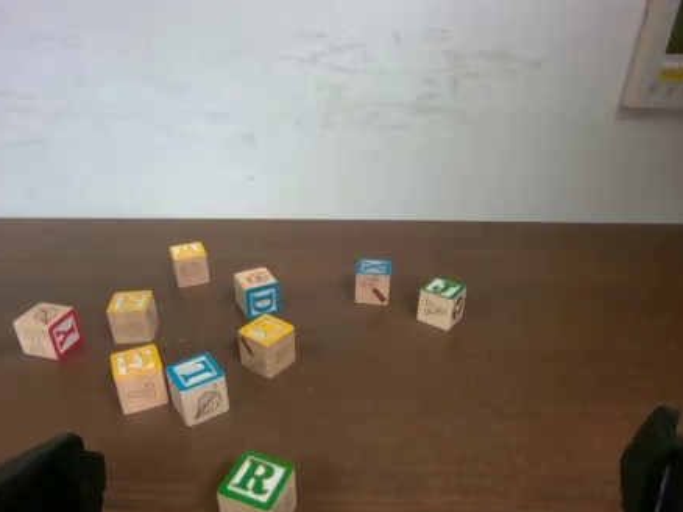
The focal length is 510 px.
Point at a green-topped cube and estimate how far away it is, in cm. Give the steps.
Location: (256, 494)
Endpoints: (224, 484), (292, 510)
Size in pixels = √((292 - 224)² + (510 - 484)²) = 73 px
Real size ≈ 3.9 cm
Depth = focal length · real size / size in pixels = 510 · 3.9 / 73 = 27.2 cm
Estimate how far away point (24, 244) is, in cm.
55.8
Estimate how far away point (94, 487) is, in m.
0.091
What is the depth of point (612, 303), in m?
0.467
